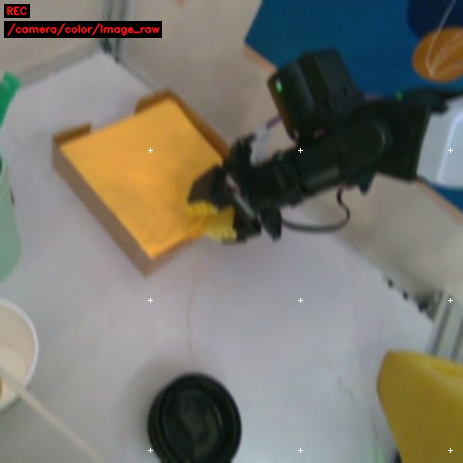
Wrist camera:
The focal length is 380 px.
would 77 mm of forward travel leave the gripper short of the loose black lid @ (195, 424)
yes

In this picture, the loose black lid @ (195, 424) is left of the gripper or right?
right

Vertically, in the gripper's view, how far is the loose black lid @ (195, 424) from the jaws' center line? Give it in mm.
272 mm down

